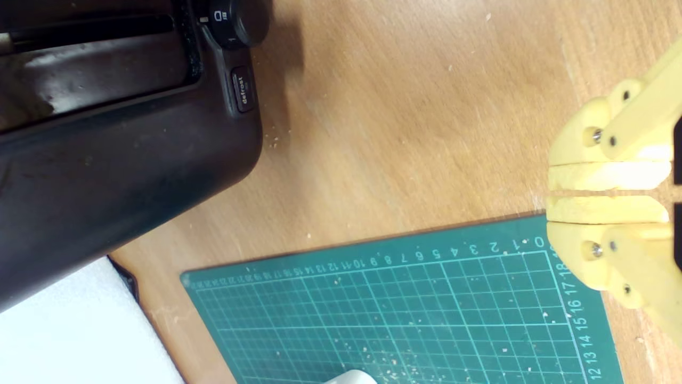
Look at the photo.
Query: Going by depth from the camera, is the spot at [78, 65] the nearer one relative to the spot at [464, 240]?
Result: Yes.
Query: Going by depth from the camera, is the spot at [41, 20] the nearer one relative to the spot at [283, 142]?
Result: Yes.
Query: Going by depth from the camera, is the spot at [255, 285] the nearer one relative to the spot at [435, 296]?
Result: No.
